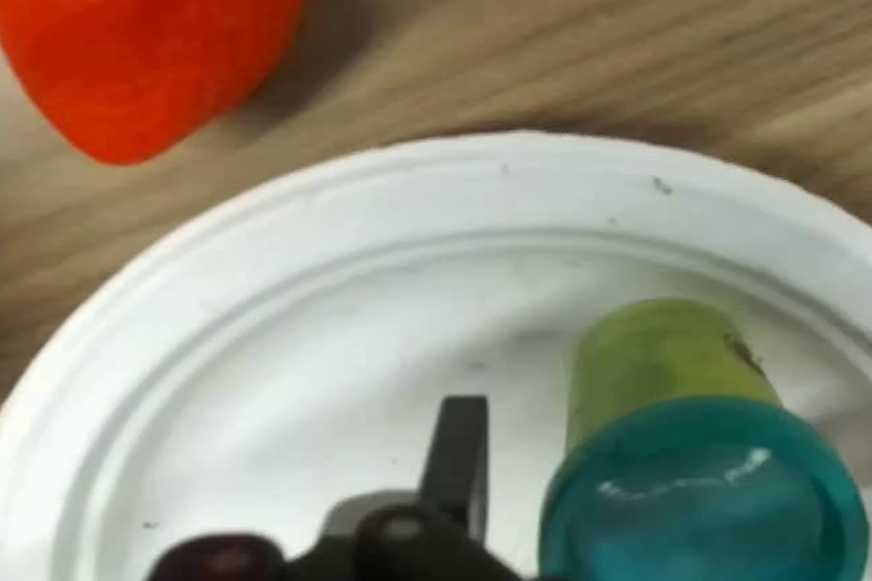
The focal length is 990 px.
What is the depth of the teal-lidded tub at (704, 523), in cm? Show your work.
Real size ≈ 4.4 cm
Edge pixels: (548, 490), (849, 472)
Size in pixels = √((849 - 548)² + (490 - 472)²) = 302 px
Depth = focal length · real size / size in pixels = 990 · 4.4 / 302 = 14.4 cm
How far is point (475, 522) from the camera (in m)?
0.129
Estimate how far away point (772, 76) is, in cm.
18.0
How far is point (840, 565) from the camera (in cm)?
15.1
